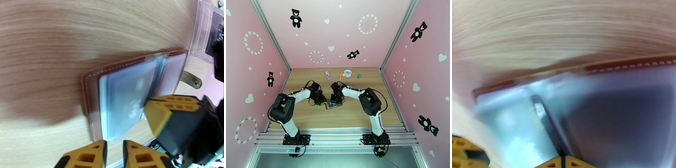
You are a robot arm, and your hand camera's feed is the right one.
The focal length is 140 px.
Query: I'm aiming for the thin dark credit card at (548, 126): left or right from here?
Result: Left.
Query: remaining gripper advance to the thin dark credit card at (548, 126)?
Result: 1 cm in the pointing direction.
